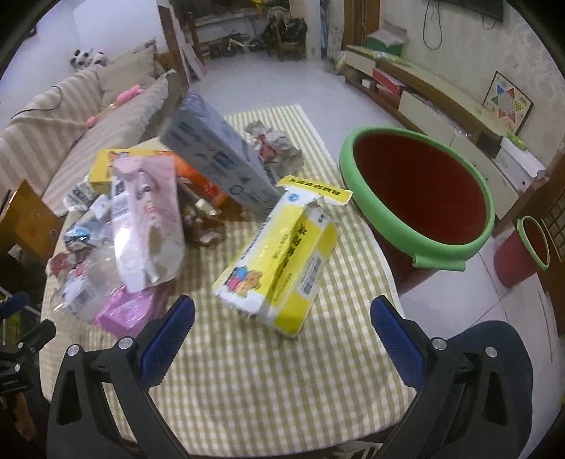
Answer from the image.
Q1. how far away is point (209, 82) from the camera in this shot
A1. Roughly 1912 mm from the viewpoint.

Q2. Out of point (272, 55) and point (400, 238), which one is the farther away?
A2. The farther one is point (272, 55).

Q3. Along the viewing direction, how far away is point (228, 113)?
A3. 1327 mm or so.

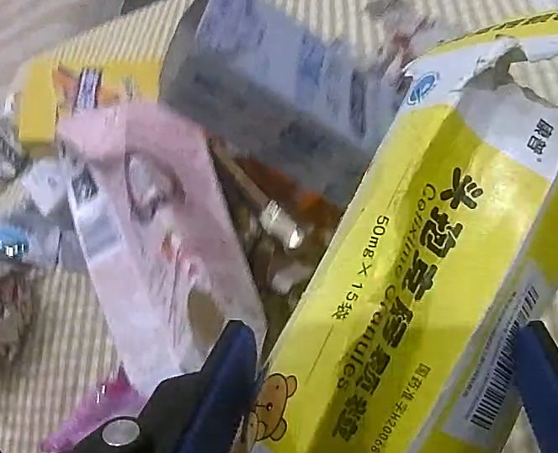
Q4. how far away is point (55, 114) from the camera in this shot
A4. Roughly 279 mm from the viewpoint.

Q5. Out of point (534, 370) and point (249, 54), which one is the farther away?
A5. The farther one is point (249, 54).

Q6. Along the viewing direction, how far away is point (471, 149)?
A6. 100 mm or so.

